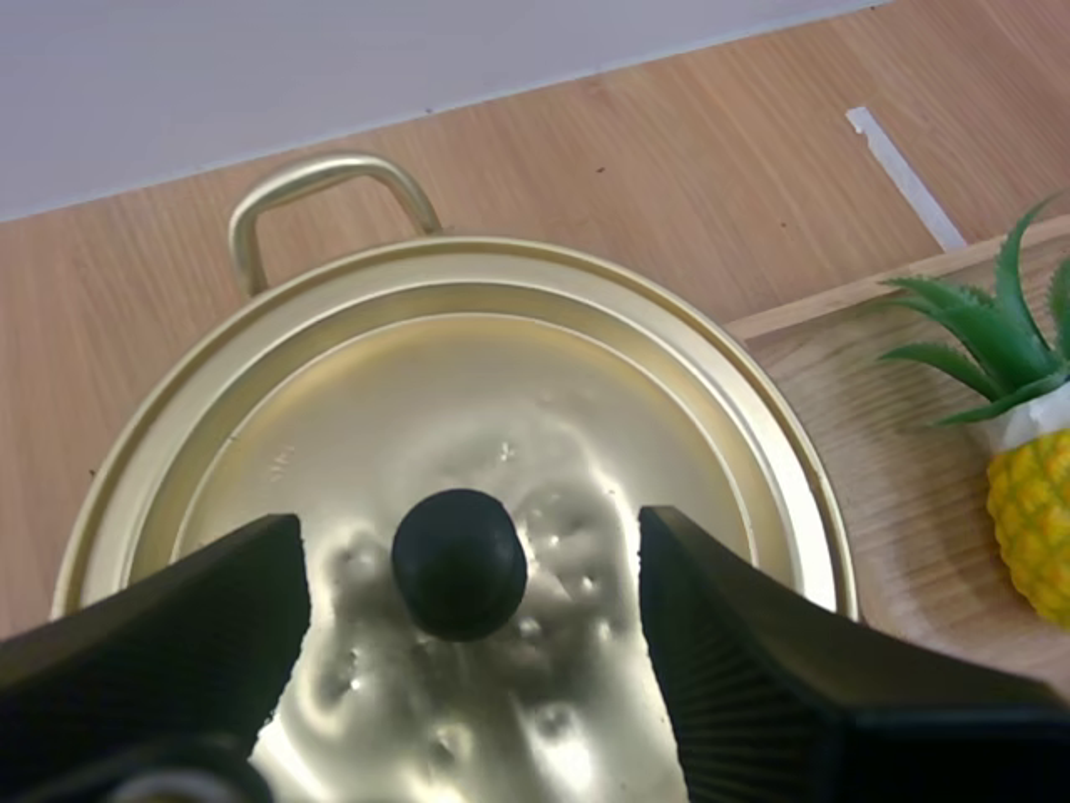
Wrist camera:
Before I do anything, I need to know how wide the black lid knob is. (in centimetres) About 2.4 cm
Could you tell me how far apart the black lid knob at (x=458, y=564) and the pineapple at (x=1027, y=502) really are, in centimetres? About 16.9 cm
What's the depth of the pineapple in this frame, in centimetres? About 18.5 cm
